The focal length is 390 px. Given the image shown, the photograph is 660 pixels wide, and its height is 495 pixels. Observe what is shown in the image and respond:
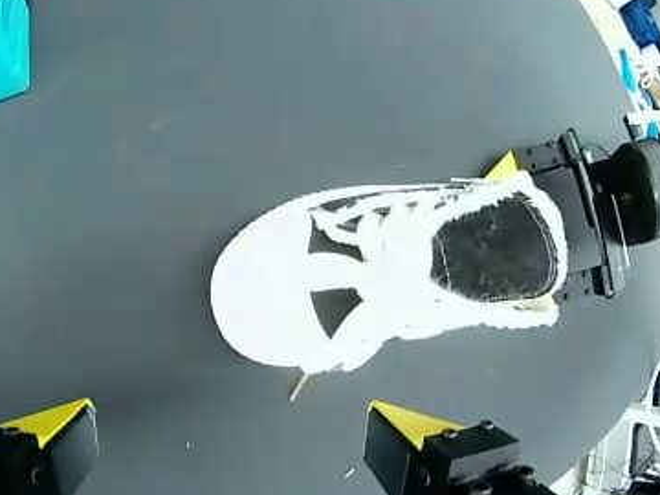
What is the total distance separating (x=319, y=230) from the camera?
198 millimetres

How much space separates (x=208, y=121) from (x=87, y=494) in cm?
26.7

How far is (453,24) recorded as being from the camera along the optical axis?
0.336 metres

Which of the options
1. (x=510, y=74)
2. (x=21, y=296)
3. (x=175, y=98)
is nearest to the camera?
(x=21, y=296)

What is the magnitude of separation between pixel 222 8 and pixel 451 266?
0.252 meters

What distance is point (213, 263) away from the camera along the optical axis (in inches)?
8.99

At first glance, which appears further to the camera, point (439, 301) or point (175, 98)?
point (175, 98)

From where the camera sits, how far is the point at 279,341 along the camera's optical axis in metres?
0.197

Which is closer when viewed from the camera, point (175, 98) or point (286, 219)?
point (286, 219)

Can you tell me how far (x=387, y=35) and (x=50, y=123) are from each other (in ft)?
0.915

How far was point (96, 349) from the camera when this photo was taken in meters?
0.197

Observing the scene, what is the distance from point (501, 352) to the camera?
0.294 m

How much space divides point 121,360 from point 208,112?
6.75 inches

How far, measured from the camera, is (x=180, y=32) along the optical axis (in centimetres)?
24.4

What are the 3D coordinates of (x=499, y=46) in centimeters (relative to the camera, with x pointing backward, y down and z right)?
(-35.5, -21.5, 19.8)

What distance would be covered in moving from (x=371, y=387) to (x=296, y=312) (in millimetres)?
97

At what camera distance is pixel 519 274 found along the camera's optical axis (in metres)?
0.187

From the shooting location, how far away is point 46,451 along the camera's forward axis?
2.37 inches

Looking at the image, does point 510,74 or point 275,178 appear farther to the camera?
point 510,74

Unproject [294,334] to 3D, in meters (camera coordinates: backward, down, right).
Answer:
(-0.195, 0.044, -0.018)

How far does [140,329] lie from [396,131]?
229 millimetres

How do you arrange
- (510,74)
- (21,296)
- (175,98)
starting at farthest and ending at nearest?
(510,74) > (175,98) > (21,296)

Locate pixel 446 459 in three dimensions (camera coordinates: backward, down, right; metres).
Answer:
(-0.068, 0.041, 0.026)
